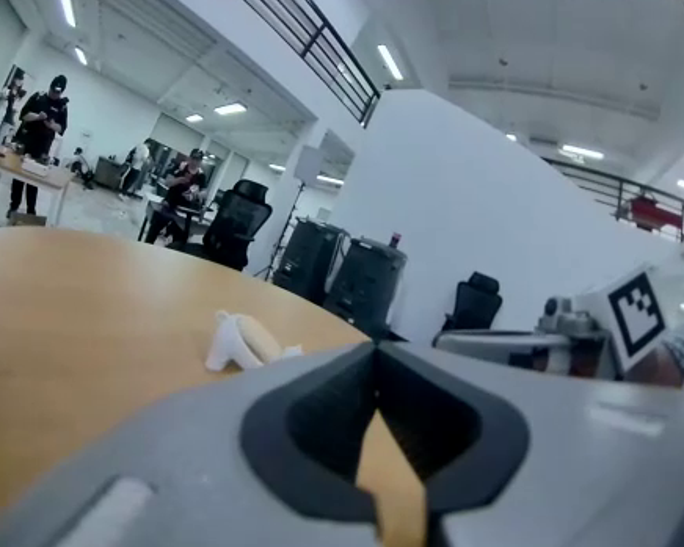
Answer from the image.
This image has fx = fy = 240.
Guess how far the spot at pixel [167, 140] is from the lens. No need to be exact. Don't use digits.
Twelve feet.
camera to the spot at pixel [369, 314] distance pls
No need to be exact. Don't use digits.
Seven feet.
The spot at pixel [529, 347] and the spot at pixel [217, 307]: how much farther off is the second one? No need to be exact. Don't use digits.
One foot.
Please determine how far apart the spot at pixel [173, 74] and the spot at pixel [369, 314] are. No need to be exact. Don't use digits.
Fourteen feet.
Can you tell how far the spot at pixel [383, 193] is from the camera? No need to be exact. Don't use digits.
Nine feet.
